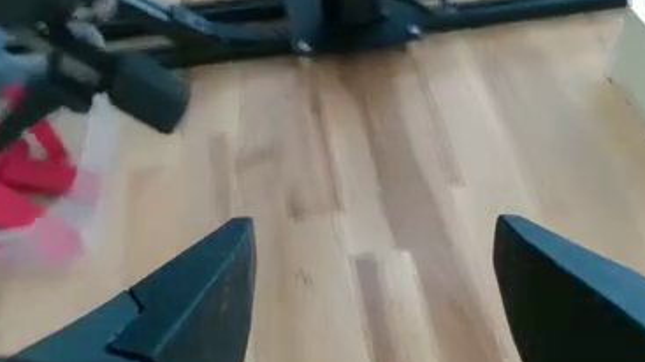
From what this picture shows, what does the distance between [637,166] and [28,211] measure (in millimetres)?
504

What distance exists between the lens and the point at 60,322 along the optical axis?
424 mm

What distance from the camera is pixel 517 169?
18.71 inches

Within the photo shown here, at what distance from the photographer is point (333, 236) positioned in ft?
1.480

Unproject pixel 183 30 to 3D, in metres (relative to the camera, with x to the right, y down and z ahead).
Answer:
(-0.127, -0.137, 0.511)

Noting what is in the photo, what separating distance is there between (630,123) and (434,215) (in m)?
0.200

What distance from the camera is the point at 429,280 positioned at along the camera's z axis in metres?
0.428

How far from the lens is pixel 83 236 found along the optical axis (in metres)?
0.439

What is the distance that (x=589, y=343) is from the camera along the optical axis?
0.249ft

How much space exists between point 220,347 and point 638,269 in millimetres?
424

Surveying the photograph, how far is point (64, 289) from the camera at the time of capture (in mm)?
437

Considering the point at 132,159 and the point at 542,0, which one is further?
the point at 542,0

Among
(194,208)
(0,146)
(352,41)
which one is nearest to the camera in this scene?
(0,146)

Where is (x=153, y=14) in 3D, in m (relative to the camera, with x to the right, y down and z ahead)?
(-0.148, -0.146, 0.490)

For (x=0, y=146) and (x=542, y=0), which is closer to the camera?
(x=0, y=146)

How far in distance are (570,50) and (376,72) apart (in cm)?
19.1

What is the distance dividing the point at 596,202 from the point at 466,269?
12.4 cm

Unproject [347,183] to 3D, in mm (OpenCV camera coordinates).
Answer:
(21, 1, 476)

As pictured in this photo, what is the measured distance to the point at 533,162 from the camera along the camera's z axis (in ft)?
1.567

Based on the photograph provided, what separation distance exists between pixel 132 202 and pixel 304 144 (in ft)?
0.500

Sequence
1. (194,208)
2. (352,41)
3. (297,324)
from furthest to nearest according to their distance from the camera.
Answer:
(352,41) → (194,208) → (297,324)

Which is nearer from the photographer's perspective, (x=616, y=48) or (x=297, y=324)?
(x=297, y=324)

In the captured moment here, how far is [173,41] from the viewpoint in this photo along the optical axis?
52.2 cm
